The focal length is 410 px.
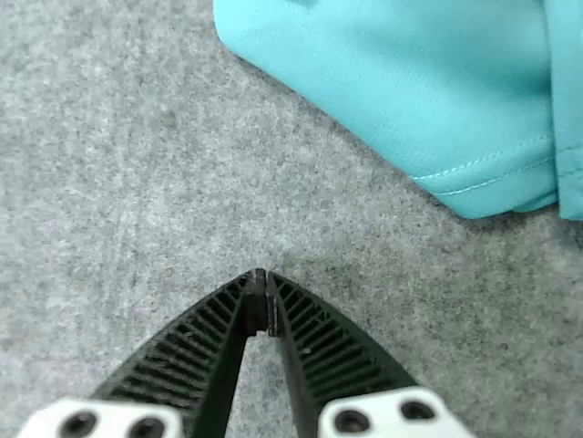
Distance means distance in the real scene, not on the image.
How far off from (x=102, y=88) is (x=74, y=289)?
0.273ft

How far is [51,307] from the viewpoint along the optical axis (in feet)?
0.559

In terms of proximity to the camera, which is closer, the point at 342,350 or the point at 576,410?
the point at 342,350

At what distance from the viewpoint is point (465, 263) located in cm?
15.5

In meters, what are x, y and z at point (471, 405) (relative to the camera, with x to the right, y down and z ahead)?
(0.069, 0.069, 0.150)

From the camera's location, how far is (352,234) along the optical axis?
15.9cm

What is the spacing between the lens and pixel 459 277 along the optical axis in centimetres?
15.5

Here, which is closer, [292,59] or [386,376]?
[386,376]

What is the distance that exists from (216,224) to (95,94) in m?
0.074

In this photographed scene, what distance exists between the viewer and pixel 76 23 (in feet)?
0.573

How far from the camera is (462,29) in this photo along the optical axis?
13.2 cm

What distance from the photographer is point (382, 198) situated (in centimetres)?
15.9

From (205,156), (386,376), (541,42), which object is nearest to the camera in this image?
(386,376)

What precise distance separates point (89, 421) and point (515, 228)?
148 mm

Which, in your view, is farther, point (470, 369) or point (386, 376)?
point (470, 369)

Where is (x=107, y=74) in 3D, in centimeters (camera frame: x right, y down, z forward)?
(-7.2, -5.8, 17.2)

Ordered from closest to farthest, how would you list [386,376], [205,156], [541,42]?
[386,376]
[541,42]
[205,156]

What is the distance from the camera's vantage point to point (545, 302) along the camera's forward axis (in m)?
0.151

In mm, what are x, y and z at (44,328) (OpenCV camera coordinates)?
(-96, 47, 170)

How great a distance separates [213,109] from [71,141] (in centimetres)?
6.1

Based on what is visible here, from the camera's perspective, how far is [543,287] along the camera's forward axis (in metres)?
0.151

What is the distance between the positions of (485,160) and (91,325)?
159 millimetres

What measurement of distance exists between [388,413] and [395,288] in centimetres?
8.9
